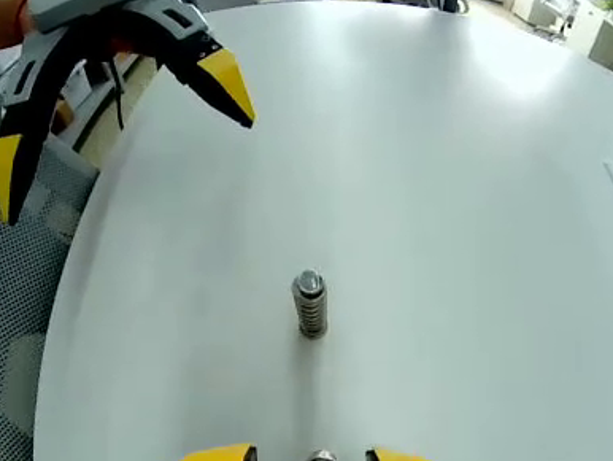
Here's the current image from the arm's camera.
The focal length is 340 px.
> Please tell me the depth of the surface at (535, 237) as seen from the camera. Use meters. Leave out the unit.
0.230
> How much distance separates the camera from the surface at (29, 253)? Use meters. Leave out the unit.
0.225
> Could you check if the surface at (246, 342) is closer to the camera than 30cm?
yes
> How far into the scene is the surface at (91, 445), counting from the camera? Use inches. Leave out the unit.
5.9
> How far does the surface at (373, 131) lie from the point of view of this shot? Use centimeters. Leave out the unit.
29.8
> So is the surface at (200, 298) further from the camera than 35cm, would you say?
no
